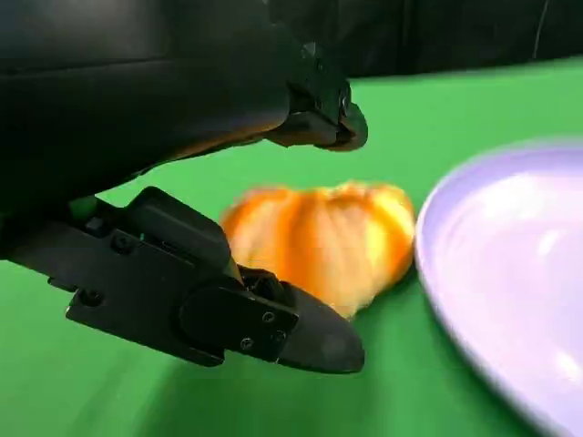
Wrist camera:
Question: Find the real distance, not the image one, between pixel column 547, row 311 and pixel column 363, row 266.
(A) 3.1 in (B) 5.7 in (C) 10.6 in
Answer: A

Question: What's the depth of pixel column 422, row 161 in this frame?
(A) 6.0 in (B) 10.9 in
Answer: B

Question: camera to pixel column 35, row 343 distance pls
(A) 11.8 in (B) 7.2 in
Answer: B

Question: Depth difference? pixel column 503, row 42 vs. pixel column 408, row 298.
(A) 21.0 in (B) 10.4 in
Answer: A

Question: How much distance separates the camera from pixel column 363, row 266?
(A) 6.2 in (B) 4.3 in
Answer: A

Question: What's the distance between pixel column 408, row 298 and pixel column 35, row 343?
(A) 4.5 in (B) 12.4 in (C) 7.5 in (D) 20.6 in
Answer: C

